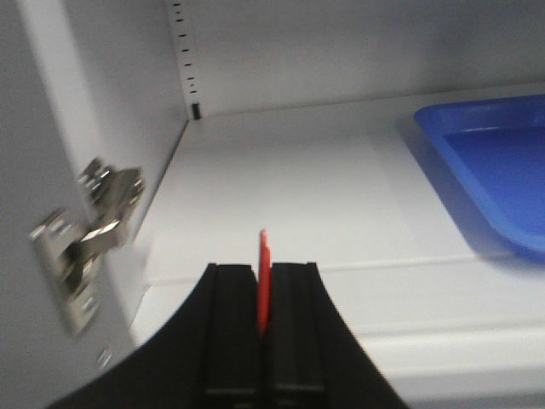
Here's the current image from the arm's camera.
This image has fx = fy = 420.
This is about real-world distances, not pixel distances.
straight-line distance the spot at [535, 335] to the spot at [37, 111] - 29.9 centimetres.
distance from camera to the spot at [422, 180] - 41.4 centimetres.
more remote of the spot at [176, 114] and the spot at [37, 111] - The spot at [176, 114].
the spot at [452, 302] camera range - 27.8 centimetres.
greater camera distance (the spot at [535, 335], the spot at [266, 81]) - The spot at [266, 81].
the spot at [211, 24] depth value - 57.5 centimetres.
